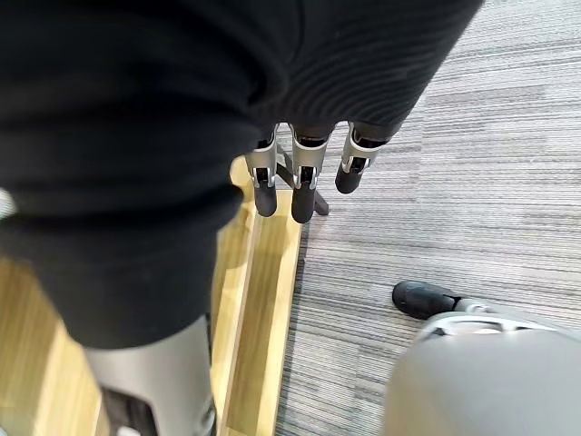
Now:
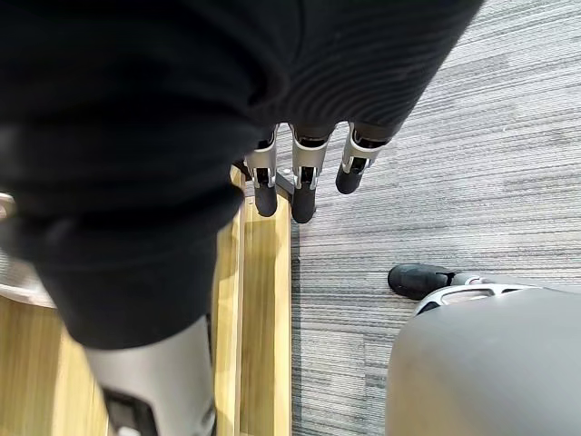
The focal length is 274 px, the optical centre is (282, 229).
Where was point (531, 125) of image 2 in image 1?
[559, 161]
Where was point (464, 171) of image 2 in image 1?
[485, 196]
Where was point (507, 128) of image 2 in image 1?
[534, 160]
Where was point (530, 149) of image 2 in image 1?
[555, 184]
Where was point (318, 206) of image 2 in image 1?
[330, 210]
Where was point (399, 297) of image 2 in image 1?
[401, 313]
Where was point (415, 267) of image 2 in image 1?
[421, 286]
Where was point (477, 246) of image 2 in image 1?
[487, 274]
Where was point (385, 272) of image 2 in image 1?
[390, 286]
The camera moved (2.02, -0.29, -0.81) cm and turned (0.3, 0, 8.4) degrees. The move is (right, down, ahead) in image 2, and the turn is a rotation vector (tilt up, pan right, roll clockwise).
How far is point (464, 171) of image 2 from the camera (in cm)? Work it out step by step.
In image 1: (485, 196)
Lens distortion: small
Without the rotation = (485, 196) rotated by (-0.3, 0, -8.4) degrees = (478, 168)
Parallax in x = 478 - 464 = 14 px
Pixels from centre = 478 - 282 = 196 px
Depth = (focal length * move right - pixels from centre * move ahead) / parallax = (274 * 2.02 - 196 * (-0.81)) / 14 = (553.48 - (-158.76)) / 14 = 712.24 / 14 = 50.9 cm
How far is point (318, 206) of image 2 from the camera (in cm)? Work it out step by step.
In image 1: (330, 210)
Lens distortion: small
Without the rotation = (330, 210) rotated by (-0.3, 0, -8.4) degrees = (327, 205)
Parallax in x = 327 - 318 = 9 px, too small to triangulate
Estimated depth ≈ 61.0 cm
